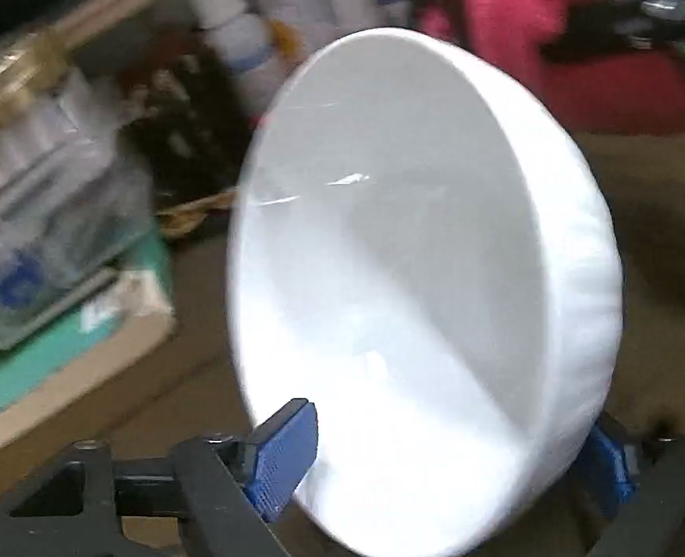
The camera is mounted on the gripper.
From the look of it, the cloth located at (516, 9) is one hundred fifty-three millimetres from the camera.
Measured from the camera, the spot at pixel (184, 461) is ninety-six millimetres away.
The distance between the lens and the spot at pixel (605, 303) is ninety-three millimetres.
As the crow flies, the cloth located at (516, 9) to the spot at pixel (116, 47) is two hundred sixty millimetres.
